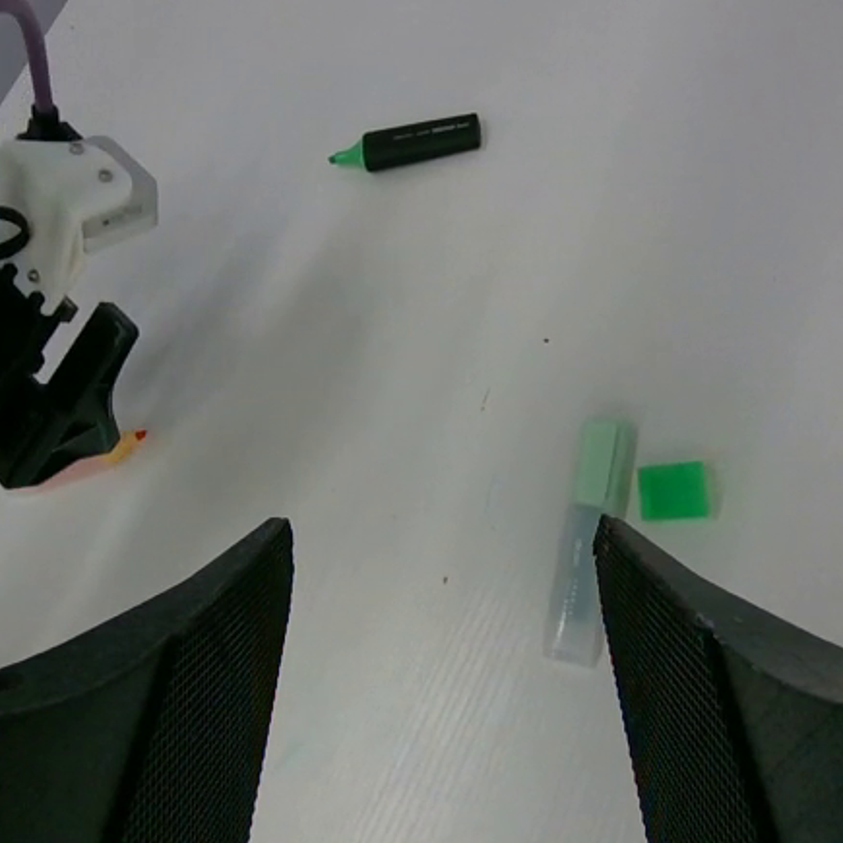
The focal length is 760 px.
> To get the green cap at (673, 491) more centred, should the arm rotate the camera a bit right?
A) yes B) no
A
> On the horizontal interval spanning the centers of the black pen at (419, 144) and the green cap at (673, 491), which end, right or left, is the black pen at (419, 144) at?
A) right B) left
B
